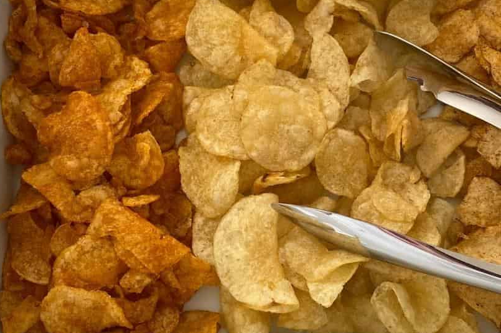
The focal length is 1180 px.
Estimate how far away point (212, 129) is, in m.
0.613
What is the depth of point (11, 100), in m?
0.618
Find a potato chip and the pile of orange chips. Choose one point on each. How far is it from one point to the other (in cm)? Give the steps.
Potato chip: pixel (252, 253), depth ≈ 59.9 cm
Pile of orange chips: pixel (97, 163), depth ≈ 60.3 cm
Gap in the image plane ≈ 9.1 cm
Depth gap = 60.3 - 59.9 = 0.4 cm
Total distance = sqrt(gap in the image plane^2 + depth gap^2) = sqrt(9.1^2 + 0.4^2) = 9.1 cm
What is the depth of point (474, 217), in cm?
61.8
